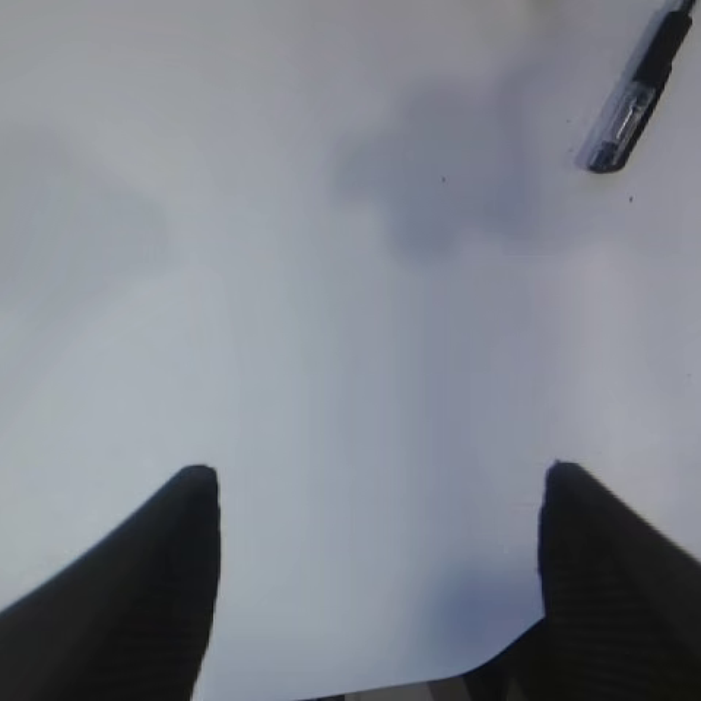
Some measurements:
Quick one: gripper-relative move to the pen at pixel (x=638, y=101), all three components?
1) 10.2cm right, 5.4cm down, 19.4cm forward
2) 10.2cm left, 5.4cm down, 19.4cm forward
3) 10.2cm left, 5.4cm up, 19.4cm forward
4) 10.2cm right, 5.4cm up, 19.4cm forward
4

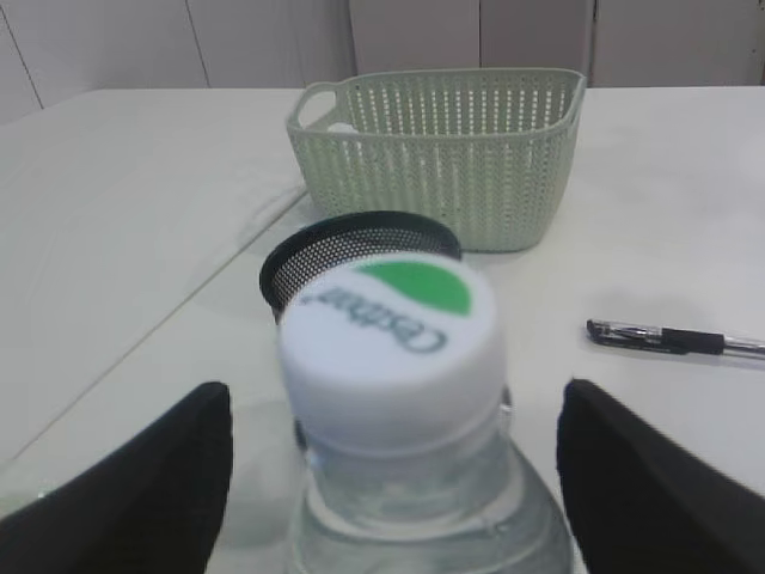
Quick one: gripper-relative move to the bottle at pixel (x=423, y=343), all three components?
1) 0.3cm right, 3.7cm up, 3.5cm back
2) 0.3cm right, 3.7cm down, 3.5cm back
1

